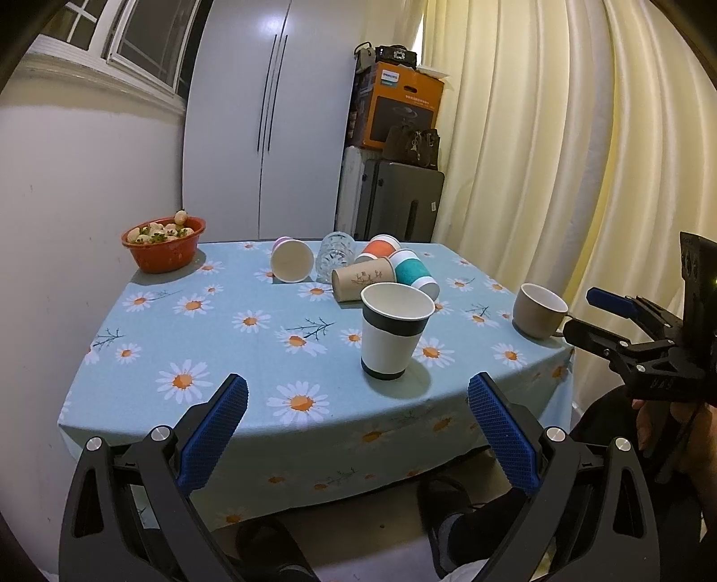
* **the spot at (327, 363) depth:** 31.6 cm
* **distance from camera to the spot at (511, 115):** 91.5 cm
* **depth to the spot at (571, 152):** 65.7 cm
